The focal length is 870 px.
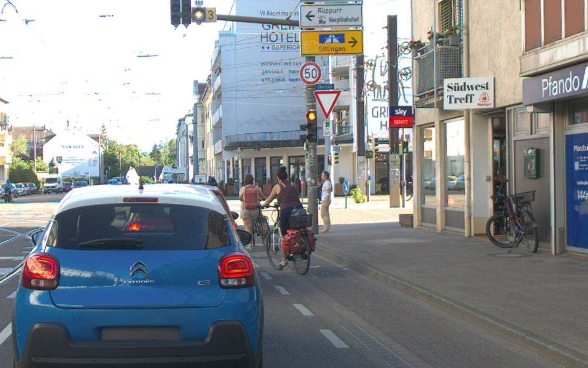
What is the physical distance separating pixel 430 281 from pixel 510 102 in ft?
20.6

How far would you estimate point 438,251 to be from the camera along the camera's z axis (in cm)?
1621

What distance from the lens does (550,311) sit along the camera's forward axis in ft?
30.5

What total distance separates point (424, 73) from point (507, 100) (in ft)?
11.8

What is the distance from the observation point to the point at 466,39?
19285 millimetres

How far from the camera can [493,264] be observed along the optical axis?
540 inches

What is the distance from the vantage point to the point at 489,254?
15.2 metres

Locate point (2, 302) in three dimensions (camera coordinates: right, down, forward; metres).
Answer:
(-3.71, 1.44, 10.88)

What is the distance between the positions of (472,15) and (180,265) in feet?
49.0

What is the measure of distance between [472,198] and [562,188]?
4.27 m

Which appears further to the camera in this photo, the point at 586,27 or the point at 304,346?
the point at 586,27

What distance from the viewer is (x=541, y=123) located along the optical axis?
16.2 meters

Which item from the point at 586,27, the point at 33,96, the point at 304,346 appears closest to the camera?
the point at 304,346

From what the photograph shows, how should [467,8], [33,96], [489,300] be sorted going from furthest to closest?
[33,96]
[467,8]
[489,300]

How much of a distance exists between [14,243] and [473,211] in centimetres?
1083

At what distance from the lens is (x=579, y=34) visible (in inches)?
519

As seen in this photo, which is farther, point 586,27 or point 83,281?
point 586,27

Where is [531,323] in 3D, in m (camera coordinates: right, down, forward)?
(2.30, 1.29, 8.67)

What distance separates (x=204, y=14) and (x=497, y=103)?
8624 millimetres

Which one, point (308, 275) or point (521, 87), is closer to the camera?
point (308, 275)

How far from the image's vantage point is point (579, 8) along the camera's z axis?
43.4 ft

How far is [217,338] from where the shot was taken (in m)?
5.48

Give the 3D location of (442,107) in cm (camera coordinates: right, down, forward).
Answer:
(356, -177, 2124)
